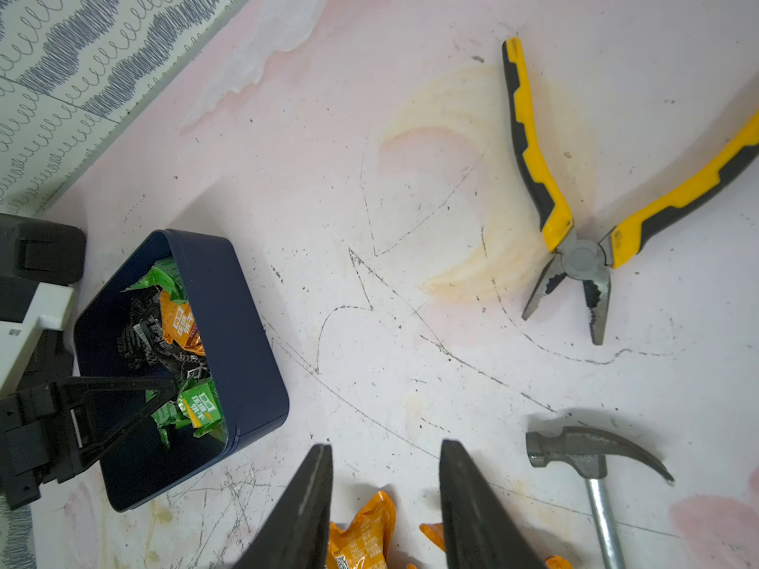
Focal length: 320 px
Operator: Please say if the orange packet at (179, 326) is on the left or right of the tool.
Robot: left
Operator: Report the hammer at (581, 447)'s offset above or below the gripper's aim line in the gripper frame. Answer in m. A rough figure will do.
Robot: 0.07 down
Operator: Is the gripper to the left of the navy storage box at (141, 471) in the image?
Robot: nope
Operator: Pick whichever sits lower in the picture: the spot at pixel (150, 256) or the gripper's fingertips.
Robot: the gripper's fingertips
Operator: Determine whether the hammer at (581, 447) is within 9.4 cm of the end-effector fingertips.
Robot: nope
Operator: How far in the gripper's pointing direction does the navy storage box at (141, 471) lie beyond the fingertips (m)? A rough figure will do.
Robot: 0.14
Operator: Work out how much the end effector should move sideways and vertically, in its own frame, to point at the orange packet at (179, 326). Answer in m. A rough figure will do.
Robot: 0.17 to the left and 0.07 down
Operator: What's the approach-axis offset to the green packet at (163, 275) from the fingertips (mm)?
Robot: 183
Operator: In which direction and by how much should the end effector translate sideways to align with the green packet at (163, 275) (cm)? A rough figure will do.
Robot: 19 to the left
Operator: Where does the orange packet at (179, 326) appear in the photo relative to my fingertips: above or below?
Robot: above
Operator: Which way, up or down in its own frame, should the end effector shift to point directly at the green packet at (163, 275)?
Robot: down
